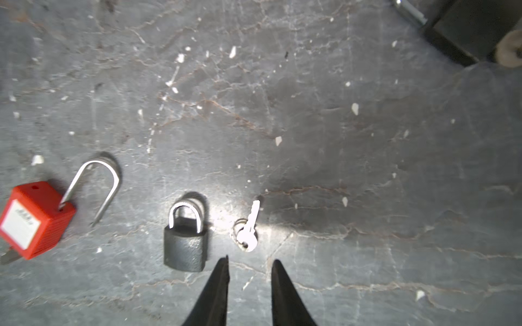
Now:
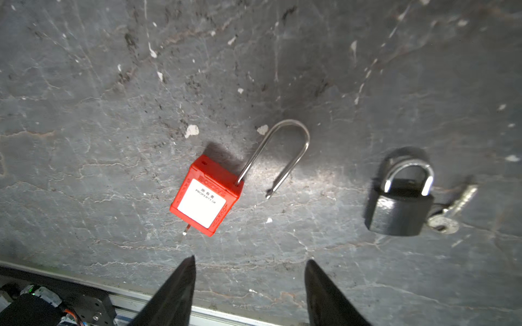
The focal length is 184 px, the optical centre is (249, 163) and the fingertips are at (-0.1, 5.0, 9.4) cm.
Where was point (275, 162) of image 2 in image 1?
[100, 194]
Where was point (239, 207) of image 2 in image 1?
[75, 235]
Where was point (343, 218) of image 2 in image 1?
[156, 252]
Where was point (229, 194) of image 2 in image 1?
[42, 216]
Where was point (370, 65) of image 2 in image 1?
[152, 126]
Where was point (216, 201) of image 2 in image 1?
[31, 222]
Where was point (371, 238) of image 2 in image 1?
[181, 275]
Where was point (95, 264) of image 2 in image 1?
out of view
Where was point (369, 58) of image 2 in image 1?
[151, 121]
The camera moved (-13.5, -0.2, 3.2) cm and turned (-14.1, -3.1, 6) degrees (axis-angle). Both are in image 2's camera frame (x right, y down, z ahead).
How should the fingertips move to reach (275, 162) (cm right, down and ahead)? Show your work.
Match in image 1: (100, 194)
Lens distortion: small
Without the rotation = (100, 194) rotated by (14.1, 3.1, -6) degrees = (120, 162)
Disparity in x = 120 - 275 = -155 px
Pixels from centre = 120 - 249 = -129 px
Depth = (focal length * move right - pixels from centre * move ahead) / disparity = (184 * (-13.5) - (-129) * 3.2) / (-155) = (-2484 - (-412.8)) / (-155) = -2071.2 / (-155) = 13.4 cm
Right of the camera = (x - centre x) * depth / focal length = (275 - 249) * 13.4 / 184 = 1.9 cm
Down from the camera = (y - centre y) * depth / focal length = (162 - 163) * 13.4 / 184 = -0.1 cm
Offset = (right, down, depth) - fingertips = (1.9, -0.1, 13.4) - (-0.1, 5.0, 9.4) = (2.0, -5.1, 4.0) cm
Between the fingers? no
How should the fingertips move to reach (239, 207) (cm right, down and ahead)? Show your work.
Match in image 1: (75, 235)
Lens distortion: small
Without the rotation = (75, 235) rotated by (14.1, 3.1, -6) degrees = (109, 199)
Disparity in x = 109 - 239 = -130 px
Pixels from centre = 109 - 249 = -140 px
Depth = (focal length * move right - pixels from centre * move ahead) / disparity = (184 * (-13.5) - (-140) * 3.2) / (-130) = (-2484 - (-448)) / (-130) = -2036 / (-130) = 15.7 cm
Right of the camera = (x - centre x) * depth / focal length = (239 - 249) * 15.7 / 184 = -0.9 cm
Down from the camera = (y - centre y) * depth / focal length = (207 - 163) * 15.7 / 184 = 3.8 cm
Offset = (right, down, depth) - fingertips = (-0.9, 3.8, 15.7) - (-0.1, 5.0, 9.4) = (-0.8, -1.2, 6.3) cm
Between the fingers? no
